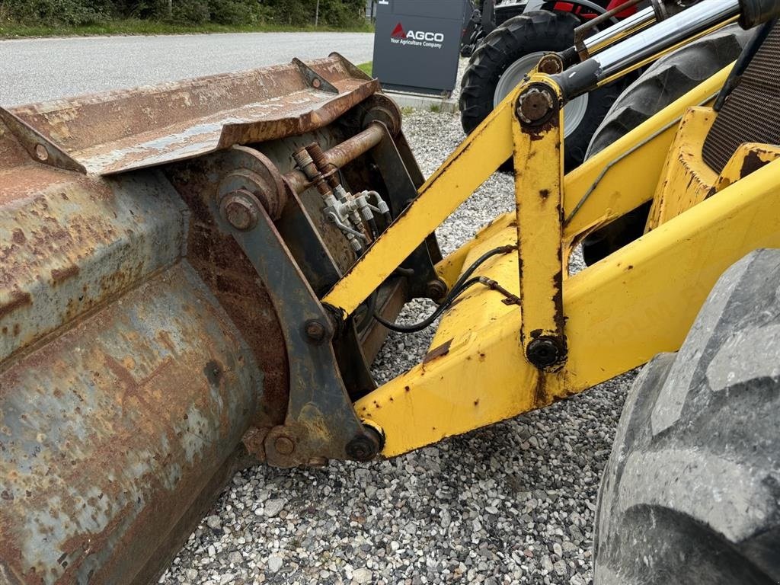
Would the welded bracket seen at x=540, y=223 make it through a 0.06 meters-wide passage? -> No
I'd like the real length of the welded bracket seen at x=540, y=223, please. -> About 0.71 meters
In three-dimensional space, how far apart are the large tractor tire seen at x=646, y=106 and the welded bracket seen at x=540, y=223? -> About 1.58 meters
Depth to the large tractor tire seen at x=646, y=106, please. -> About 3.80 meters
